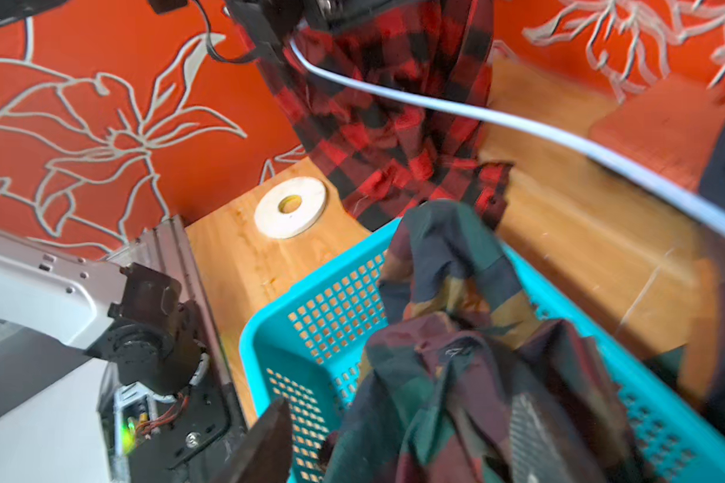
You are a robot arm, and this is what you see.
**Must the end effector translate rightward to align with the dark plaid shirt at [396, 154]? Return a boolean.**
false

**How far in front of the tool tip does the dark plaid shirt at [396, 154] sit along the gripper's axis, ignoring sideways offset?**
Looks like 43.4 centimeters.

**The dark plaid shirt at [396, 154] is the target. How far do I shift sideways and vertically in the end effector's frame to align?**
Shift 1.7 centimeters left and 10.8 centimeters down.

